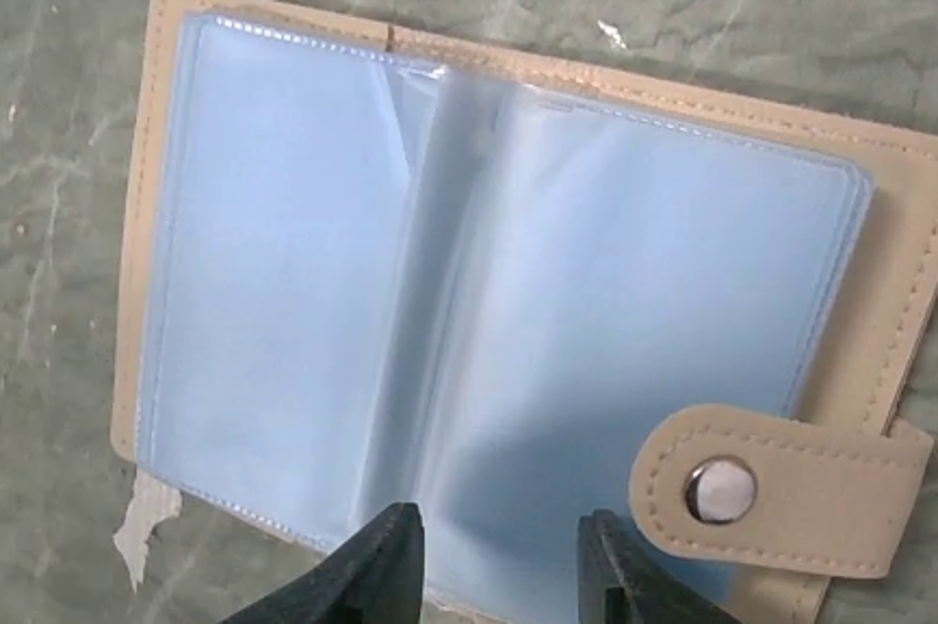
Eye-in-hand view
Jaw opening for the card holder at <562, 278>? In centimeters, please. 10.4
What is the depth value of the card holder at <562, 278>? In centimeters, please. 14.9
